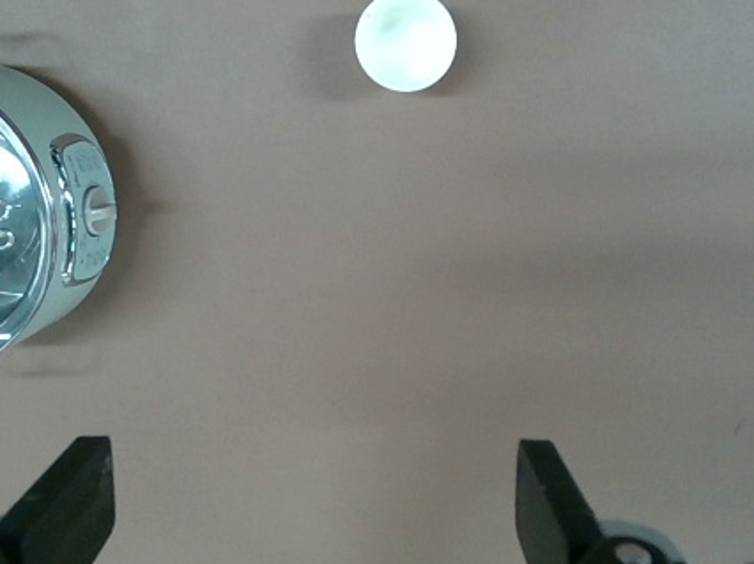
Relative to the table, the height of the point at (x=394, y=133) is 0.0 cm.
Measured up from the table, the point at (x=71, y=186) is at 10.9 cm.
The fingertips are 47.3 cm off the table.
